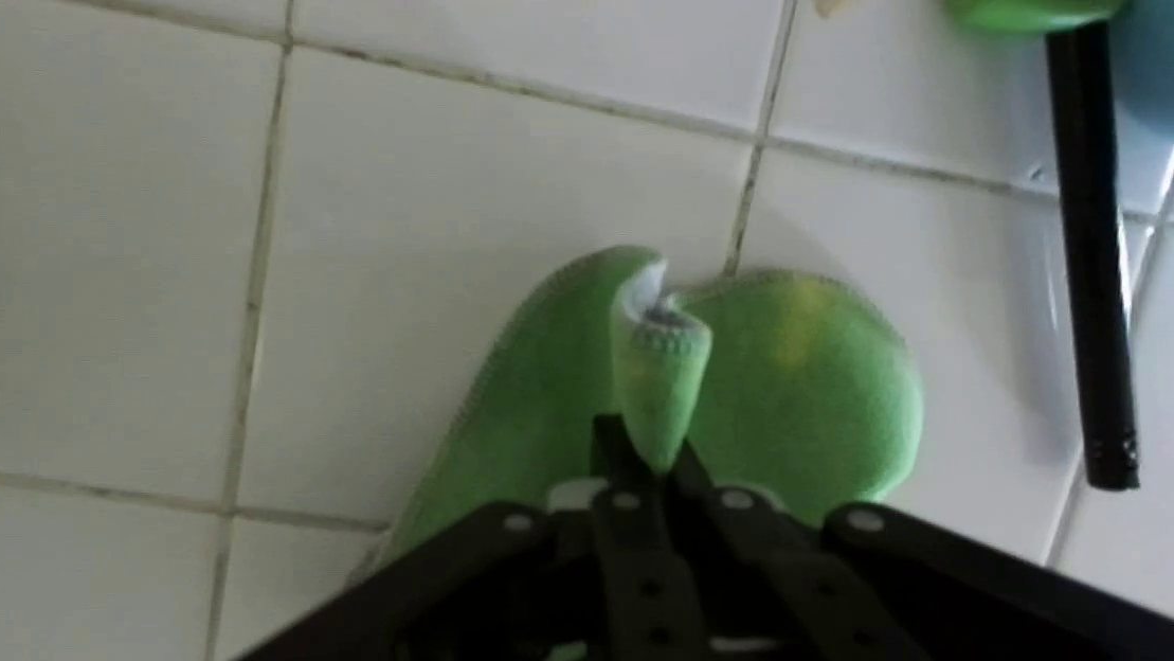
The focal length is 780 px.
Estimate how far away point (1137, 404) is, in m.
0.197
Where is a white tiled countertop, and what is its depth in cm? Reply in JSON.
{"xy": [84, 275], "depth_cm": 17.7}
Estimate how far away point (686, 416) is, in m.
0.151
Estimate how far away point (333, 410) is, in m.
0.189
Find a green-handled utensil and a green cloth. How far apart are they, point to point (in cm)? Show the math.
Green-handled utensil: pixel (1088, 255), depth ≈ 18.6 cm
Green cloth: pixel (799, 402), depth ≈ 18.4 cm
Difference across the image ≈ 7.8 cm
Depth difference = 18.6 - 18.4 = 0.2 cm
Straight-line distance = √(difference across the image² + depth difference²) = √(7.8² + 0.2²) = 7.8 cm
